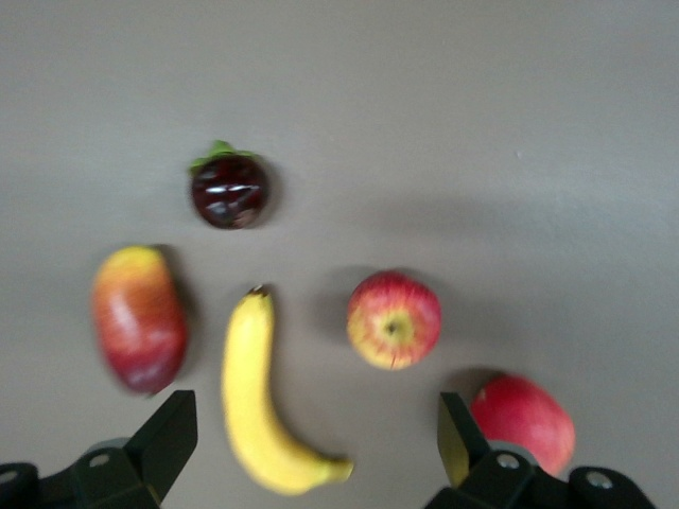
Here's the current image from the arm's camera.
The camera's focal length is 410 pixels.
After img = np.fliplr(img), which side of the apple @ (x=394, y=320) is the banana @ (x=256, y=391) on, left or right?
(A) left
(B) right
(B) right
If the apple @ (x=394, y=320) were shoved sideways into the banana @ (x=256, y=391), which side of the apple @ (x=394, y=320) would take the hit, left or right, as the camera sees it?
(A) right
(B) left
(B) left
